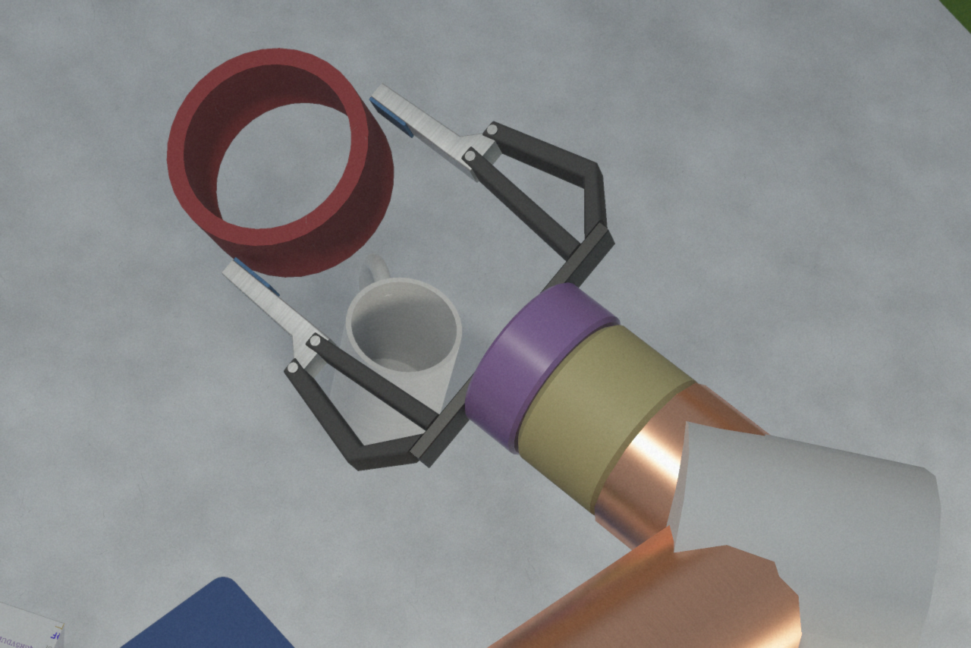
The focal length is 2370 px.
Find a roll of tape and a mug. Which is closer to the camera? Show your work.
Roll of tape: at (240, 104), depth ≈ 107.2 cm
Mug: at (397, 342), depth ≈ 139.8 cm
Depths: 107.2 < 139.8
Closer to the camera: roll of tape
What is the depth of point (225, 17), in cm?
153.9
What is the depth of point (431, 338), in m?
1.378
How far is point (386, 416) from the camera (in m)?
1.348
